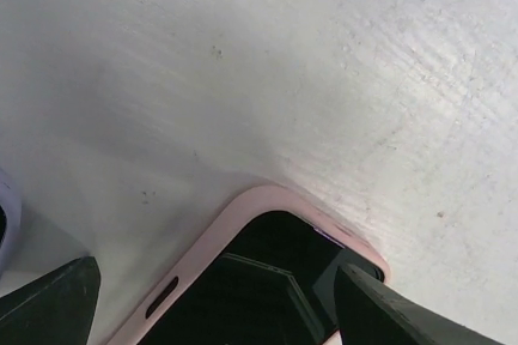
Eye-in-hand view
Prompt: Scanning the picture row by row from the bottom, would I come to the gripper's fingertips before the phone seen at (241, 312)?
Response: No.

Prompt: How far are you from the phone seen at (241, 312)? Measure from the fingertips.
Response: The phone seen at (241, 312) is 25 mm away.

